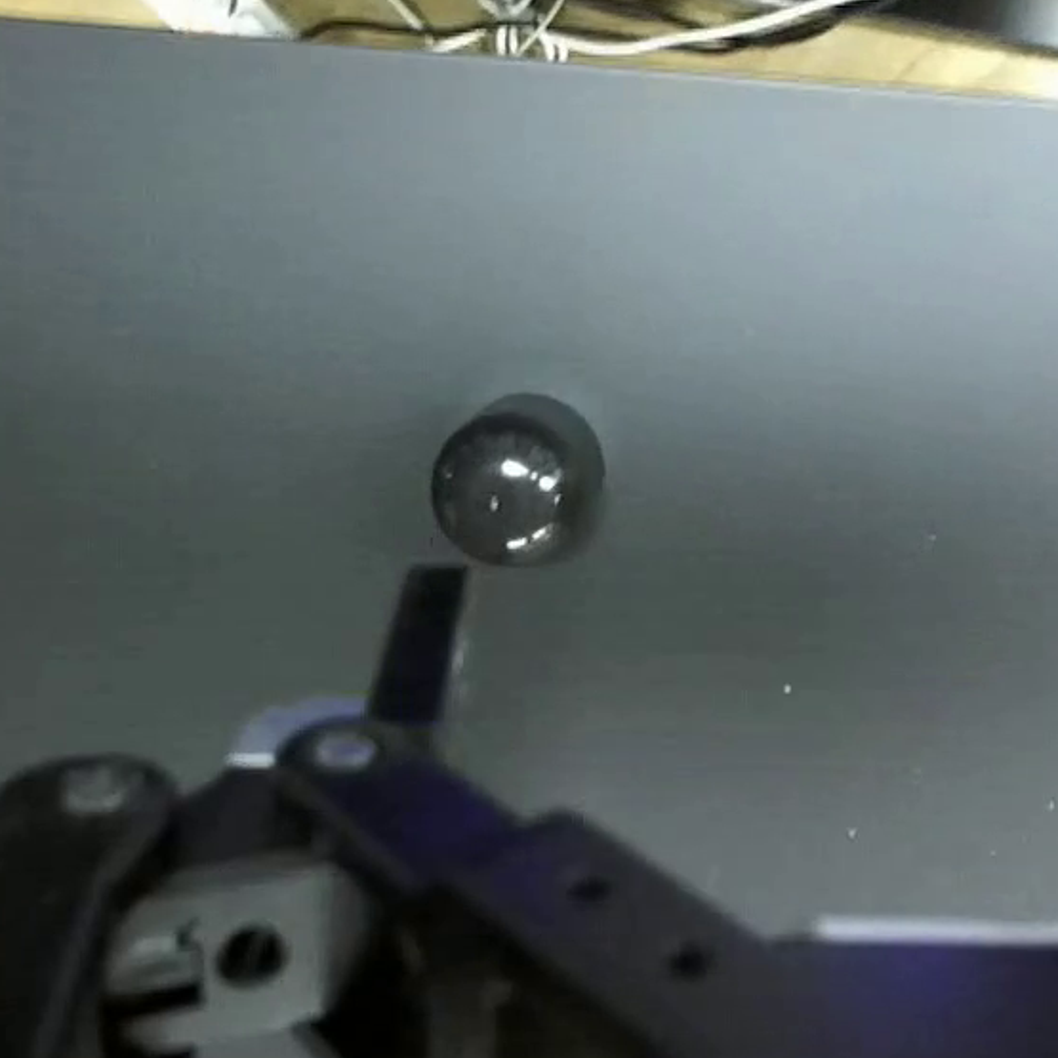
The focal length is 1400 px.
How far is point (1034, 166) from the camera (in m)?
0.447
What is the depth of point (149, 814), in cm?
10.4
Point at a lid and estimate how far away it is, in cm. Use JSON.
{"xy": [519, 483], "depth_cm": 44.8}
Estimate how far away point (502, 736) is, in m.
0.522
